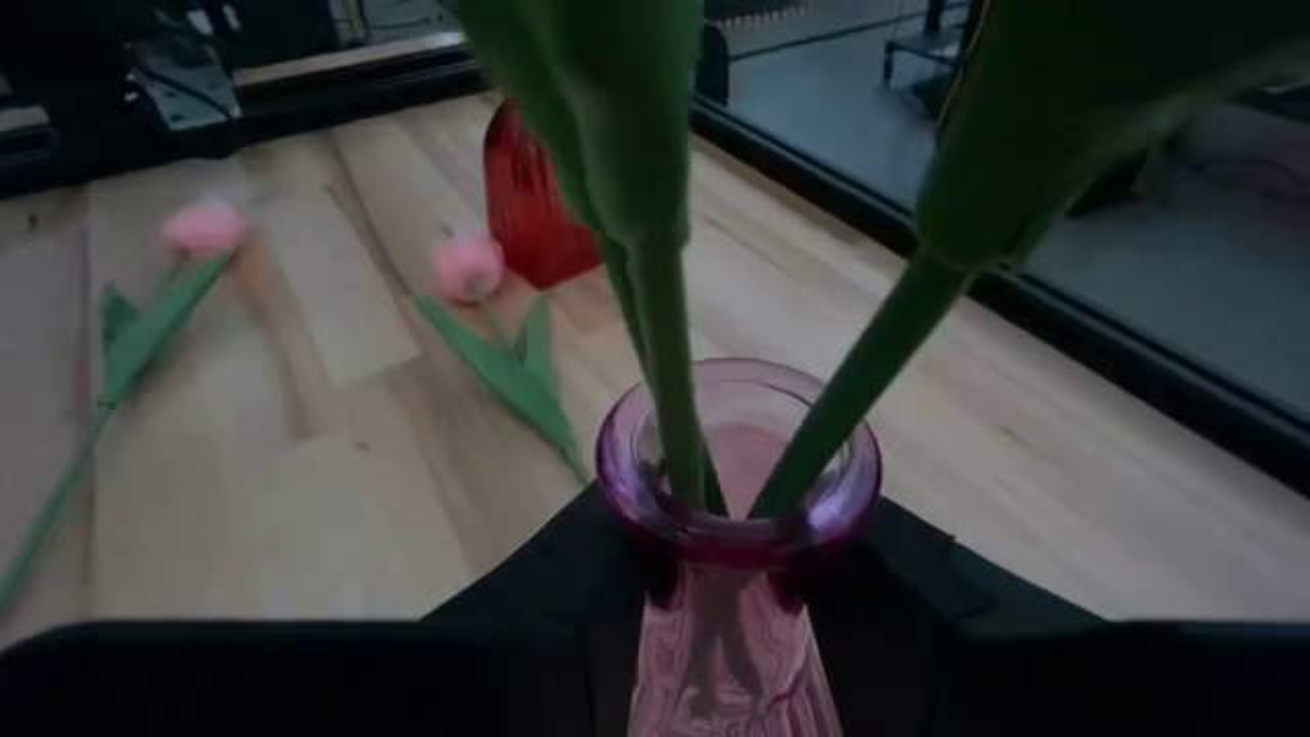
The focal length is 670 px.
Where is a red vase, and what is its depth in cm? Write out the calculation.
Location: (547, 242)
Edge pixels: (486, 133), (565, 278)
Apparent span = sqrt((565 - 486)**2 + (278 - 133)**2) = 165 px
True span ~ 8.1 cm
Distance from the camera = focal length * true span / apparent span = 670 * 8.1 / 165 = 32.9 cm
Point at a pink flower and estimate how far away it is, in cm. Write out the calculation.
Location: (465, 256)
Edge pixels: (434, 272), (503, 265)
Apparent span = sqrt((503 - 434)**2 + (272 - 265)**2) = 69 px
True span ~ 3.4 cm
Distance from the camera = focal length * true span / apparent span = 670 * 3.4 / 69 = 33.0 cm
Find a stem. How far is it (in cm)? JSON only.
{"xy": [44, 529], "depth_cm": 24.5}
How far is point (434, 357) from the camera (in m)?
0.312
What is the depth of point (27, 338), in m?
0.327
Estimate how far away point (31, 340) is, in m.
0.325
